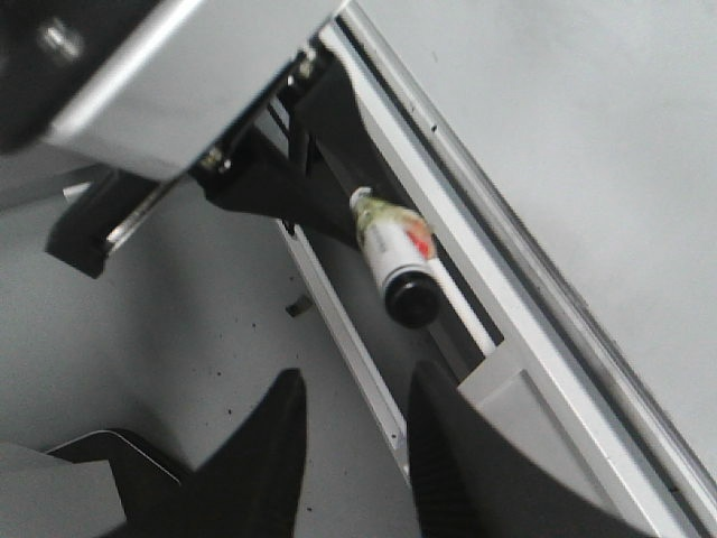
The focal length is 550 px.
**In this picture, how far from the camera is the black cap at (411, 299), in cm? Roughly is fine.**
14 centimeters

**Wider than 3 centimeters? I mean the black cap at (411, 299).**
no

